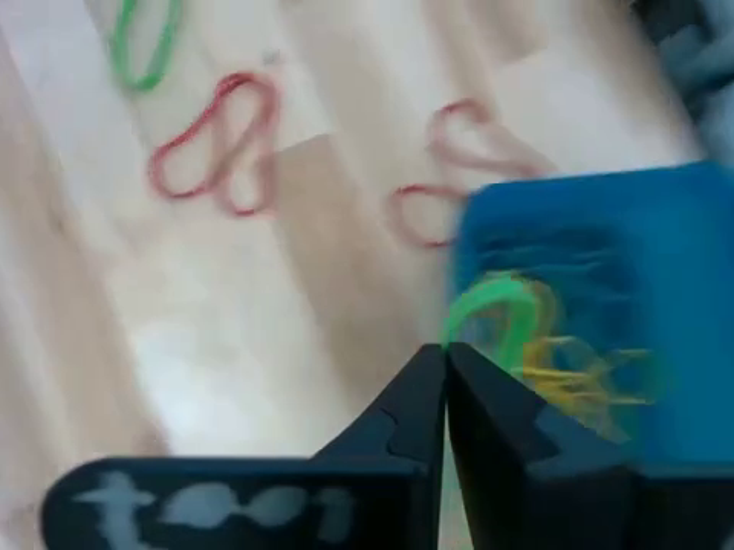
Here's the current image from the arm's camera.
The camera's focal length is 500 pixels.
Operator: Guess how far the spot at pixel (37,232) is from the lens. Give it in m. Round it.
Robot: ~0.25 meters.
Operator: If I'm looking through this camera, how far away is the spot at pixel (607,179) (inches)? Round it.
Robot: ~8 inches.
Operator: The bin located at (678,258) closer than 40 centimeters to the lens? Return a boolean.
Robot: True
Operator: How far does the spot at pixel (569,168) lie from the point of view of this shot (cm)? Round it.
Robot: ~26 centimeters.
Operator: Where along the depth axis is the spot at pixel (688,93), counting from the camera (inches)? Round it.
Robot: ~11 inches.
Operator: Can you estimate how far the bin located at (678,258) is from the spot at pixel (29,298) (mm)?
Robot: ~319 millimeters.
